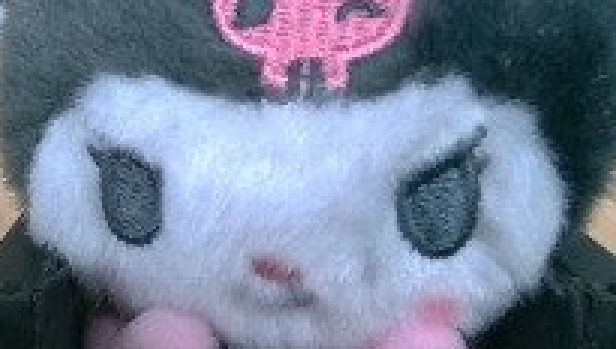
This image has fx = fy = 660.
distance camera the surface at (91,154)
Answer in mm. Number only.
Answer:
69
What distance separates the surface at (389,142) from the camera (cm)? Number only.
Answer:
6.8
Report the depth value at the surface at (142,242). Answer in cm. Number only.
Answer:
7.0
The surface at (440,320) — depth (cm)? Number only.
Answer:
7.5
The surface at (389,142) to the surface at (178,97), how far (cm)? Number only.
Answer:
2.2
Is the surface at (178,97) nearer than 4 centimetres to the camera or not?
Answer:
Nope.
